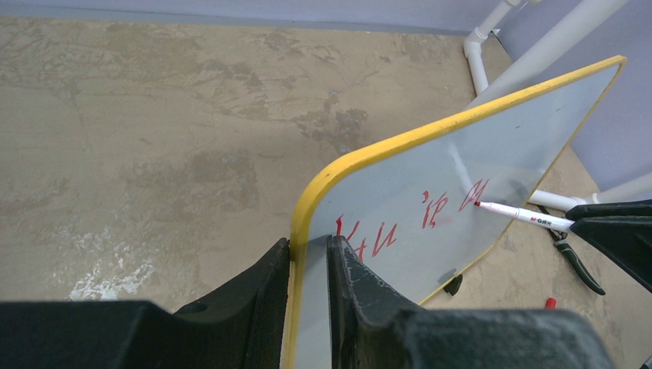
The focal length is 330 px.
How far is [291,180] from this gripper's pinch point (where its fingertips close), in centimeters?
27.4

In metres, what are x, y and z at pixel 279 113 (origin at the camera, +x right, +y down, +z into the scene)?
(-0.072, -0.102, 0.457)

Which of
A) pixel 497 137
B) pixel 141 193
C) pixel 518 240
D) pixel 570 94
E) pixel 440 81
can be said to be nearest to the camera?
pixel 497 137

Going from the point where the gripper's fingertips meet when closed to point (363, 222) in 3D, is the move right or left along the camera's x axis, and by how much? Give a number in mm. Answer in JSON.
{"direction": "right", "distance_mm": 23}

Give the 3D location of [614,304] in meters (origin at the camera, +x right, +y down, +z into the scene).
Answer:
(0.478, 0.198, 0.551)

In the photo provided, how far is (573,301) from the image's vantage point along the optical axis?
1.699 feet

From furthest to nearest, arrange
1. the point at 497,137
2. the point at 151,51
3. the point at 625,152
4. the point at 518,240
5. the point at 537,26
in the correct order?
the point at 537,26 → the point at 625,152 → the point at 518,240 → the point at 151,51 → the point at 497,137

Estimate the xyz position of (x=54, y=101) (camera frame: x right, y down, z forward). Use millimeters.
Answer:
(-298, -93, 351)

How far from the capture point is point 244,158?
0.405 meters

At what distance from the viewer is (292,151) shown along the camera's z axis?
1.430 feet

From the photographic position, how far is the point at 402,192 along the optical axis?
0.169 meters

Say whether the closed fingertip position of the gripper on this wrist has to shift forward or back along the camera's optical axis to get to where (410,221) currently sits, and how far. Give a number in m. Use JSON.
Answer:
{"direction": "forward", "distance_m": 0.051}

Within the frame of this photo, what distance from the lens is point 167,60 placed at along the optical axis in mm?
427

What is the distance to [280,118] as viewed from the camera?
454 mm

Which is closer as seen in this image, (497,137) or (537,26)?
(497,137)

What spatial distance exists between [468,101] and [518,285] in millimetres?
355

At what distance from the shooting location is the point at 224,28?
49.0 centimetres

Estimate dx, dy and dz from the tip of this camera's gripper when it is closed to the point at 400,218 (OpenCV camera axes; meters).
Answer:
(0.047, -0.007, 0.039)

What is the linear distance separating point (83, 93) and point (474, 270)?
0.544 meters

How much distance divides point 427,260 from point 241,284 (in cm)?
21.5

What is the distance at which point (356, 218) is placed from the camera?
0.153m

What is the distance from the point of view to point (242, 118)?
1.410 feet

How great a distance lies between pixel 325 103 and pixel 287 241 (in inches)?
15.60

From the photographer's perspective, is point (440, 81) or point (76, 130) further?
point (440, 81)

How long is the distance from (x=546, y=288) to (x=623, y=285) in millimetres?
202

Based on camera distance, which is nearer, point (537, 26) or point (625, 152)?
point (625, 152)

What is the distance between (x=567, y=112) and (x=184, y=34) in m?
0.466
